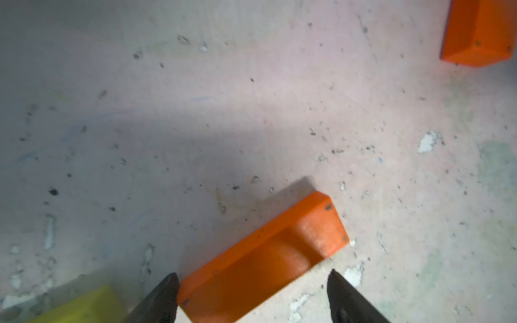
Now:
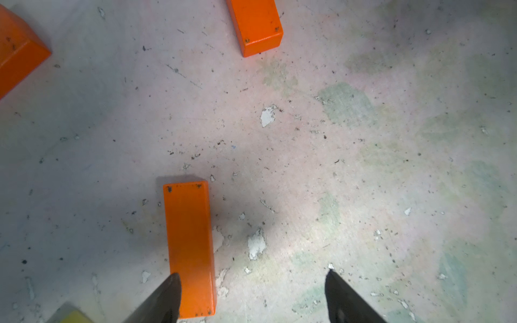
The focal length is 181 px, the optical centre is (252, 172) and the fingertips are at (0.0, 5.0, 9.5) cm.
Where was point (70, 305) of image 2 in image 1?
[102, 275]
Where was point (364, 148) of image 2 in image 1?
[489, 221]
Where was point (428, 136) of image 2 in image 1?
out of view
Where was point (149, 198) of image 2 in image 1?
[262, 177]
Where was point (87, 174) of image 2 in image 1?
[196, 107]
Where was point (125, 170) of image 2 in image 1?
[248, 127]
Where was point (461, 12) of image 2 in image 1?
out of view
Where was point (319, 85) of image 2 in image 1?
[488, 134]
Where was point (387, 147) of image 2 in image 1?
[506, 229]
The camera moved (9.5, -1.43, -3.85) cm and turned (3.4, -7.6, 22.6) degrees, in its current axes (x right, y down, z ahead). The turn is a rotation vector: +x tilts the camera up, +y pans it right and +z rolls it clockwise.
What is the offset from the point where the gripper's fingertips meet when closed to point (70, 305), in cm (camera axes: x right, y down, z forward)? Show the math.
In image 1: (102, 275)
Lens distortion: small
Without the rotation = (102, 275) rotated by (-3.4, 7.6, -22.6) degrees = (182, 325)
Shift in x = 182 - 70 = 112 px
Pixels from centre = 182 - 252 = -70 px
Depth = (focal length * move right - pixels from centre * move ahead) / shift = (181 * 9.5 - (-70) * (-3.85)) / 112 = (1719.5 - 269.5) / 112 = 1450 / 112 = 12.9 cm
Right of the camera ≈ -13.1 cm
Down from the camera ≈ 8.8 cm
Offset = (right, down, depth) - fingertips = (-13.1, 8.8, 12.9) - (0.0, 5.0, 9.5) = (-13.1, 3.8, 3.4) cm
If I closed now, would that point be between the fingertips? no
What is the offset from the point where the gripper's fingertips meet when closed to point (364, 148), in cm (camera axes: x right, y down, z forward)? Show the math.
In image 1: (489, 221)
Lens distortion: small
Without the rotation = (489, 221) rotated by (-3.4, 7.6, -22.6) degrees = (573, 122)
Shift in x = 573 - 364 = 209 px
Pixels from centre = 573 - 252 = 321 px
Depth = (focal length * move right - pixels from centre * move ahead) / shift = (181 * 9.5 - 321 * (-3.85)) / 209 = (1719.5 - (-1235.85)) / 209 = 2955.35 / 209 = 14.1 cm
Right of the camera ≈ 8.7 cm
Down from the camera ≈ -1.7 cm
Offset = (right, down, depth) - fingertips = (8.7, -1.7, 14.1) - (0.0, 5.0, 9.5) = (8.7, -6.7, 4.6) cm
If I closed now, would that point be between the fingertips? no
